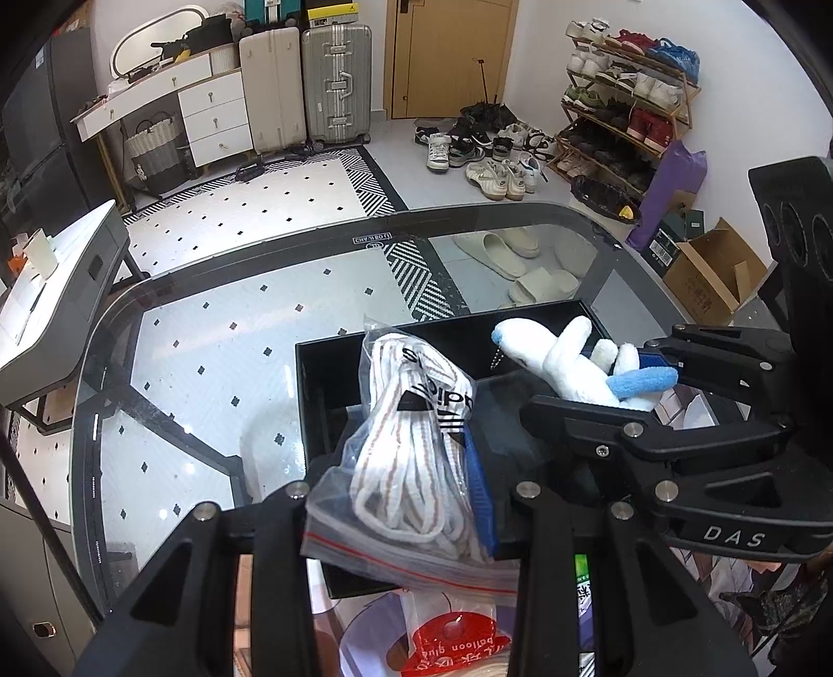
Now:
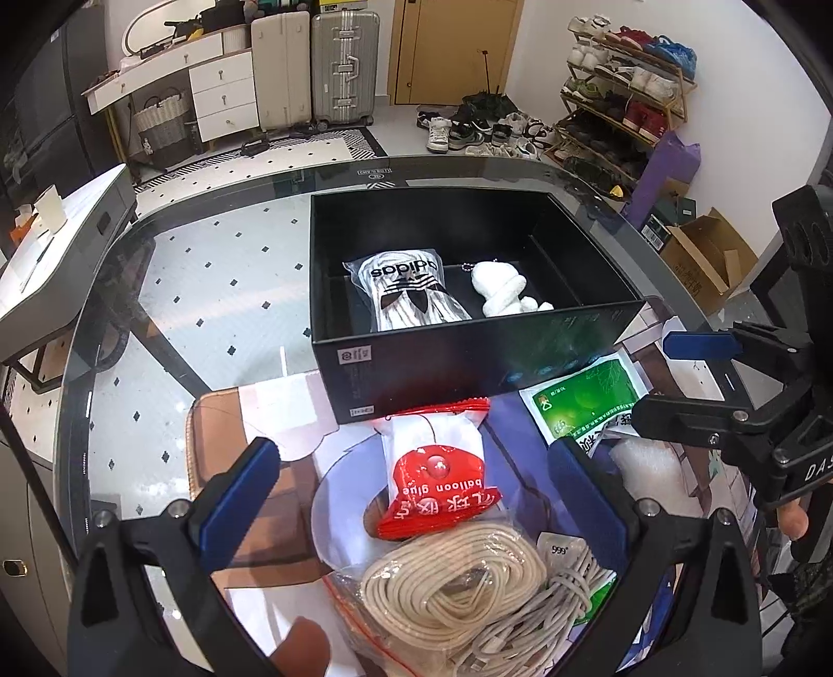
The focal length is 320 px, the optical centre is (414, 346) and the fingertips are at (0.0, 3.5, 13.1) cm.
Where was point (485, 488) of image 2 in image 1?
[495, 641]
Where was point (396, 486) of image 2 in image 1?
[415, 646]
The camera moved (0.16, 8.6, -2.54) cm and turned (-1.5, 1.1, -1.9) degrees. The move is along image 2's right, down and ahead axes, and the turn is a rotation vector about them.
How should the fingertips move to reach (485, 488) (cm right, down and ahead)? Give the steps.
Same point in image 1: (495, 641)
Lens distortion: too large to triangulate
Estimated depth ≈ 14.1 cm
Right of the camera ≈ 3.4 cm
Down from the camera ≈ 6.9 cm
From the fingertips = (right, down, depth) - fingertips = (3.4, 6.9, 14.1) - (0.0, 3.5, 13.1) = (3.4, 3.4, 1.0) cm
Between the fingers? no
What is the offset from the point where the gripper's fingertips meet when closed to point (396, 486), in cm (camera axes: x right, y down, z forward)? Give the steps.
Same point in image 1: (415, 646)
Lens distortion: too large to triangulate
Estimated depth ≈ 13.7 cm
Right of the camera ≈ -0.9 cm
Down from the camera ≈ 6.5 cm
From the fingertips = (right, down, depth) - fingertips = (-0.9, 6.5, 13.7) - (0.0, 3.5, 13.1) = (-0.9, 3.0, 0.6) cm
Between the fingers? no
